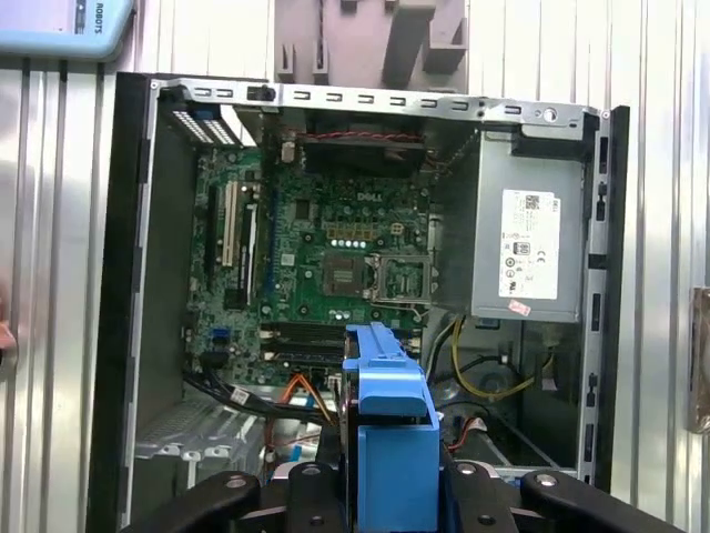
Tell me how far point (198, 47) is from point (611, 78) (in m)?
0.460

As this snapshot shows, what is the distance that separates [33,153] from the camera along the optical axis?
0.473 m

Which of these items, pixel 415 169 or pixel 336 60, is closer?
pixel 415 169

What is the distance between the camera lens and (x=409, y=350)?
0.448m

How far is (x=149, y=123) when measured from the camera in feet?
0.997

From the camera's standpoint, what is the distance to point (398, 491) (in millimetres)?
113

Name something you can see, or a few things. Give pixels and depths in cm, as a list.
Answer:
- motherboard (334, 267): 45.4 cm
- blue bracket (389, 422): 11.7 cm

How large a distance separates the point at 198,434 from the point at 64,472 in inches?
9.17

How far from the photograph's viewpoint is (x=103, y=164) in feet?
1.555

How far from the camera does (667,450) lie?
481mm

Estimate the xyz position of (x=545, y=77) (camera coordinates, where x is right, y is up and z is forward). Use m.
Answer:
(0.214, 0.216, 0.485)

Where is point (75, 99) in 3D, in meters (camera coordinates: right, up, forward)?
(-0.301, 0.187, 0.475)

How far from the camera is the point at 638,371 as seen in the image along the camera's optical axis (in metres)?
0.481

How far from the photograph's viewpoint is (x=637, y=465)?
1.575 ft

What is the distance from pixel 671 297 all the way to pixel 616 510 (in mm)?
486

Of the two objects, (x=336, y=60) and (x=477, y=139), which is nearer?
(x=477, y=139)

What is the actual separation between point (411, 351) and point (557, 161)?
0.739 feet

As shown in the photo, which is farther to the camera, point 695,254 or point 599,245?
point 695,254
